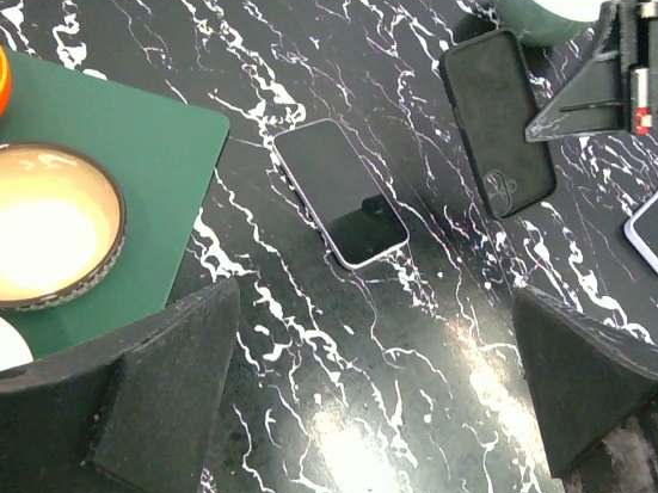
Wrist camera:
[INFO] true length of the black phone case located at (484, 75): 14.6cm
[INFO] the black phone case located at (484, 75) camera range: 38.2cm
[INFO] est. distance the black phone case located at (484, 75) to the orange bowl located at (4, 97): 35.6cm
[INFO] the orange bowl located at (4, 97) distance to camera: 32.4cm
